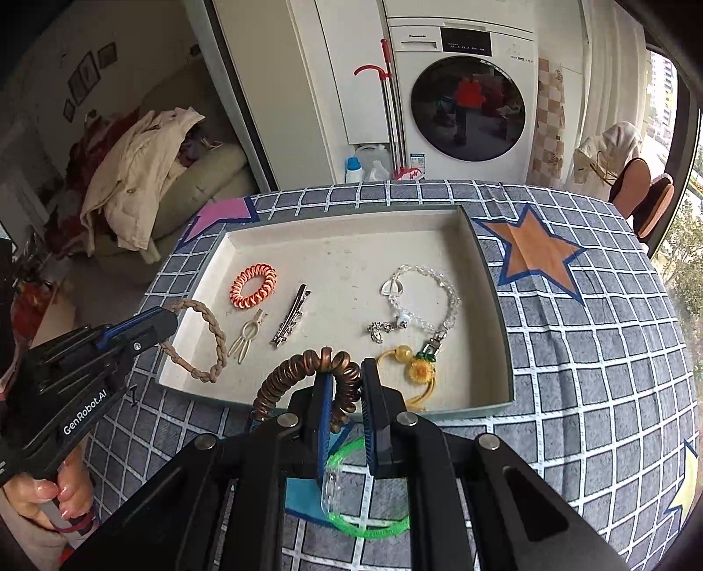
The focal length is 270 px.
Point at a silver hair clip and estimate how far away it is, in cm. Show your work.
Position in the image: (290, 321)
Endpoints: (276, 347), (307, 289)
Size in the image = √((307 - 276)² + (347 - 289)²) = 66 px
True size ≈ 6.3 cm
Depth = focal length × true size / size in the image = 270 × 6.3 / 66 = 25.8 cm
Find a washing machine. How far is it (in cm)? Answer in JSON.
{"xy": [466, 110], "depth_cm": 81.3}
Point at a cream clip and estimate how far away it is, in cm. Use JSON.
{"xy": [248, 336], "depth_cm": 24.6}
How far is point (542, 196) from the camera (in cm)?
29.6
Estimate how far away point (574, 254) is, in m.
0.233
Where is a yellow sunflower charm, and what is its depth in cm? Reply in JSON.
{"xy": [418, 371], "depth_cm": 19.1}
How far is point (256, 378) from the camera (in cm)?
22.1
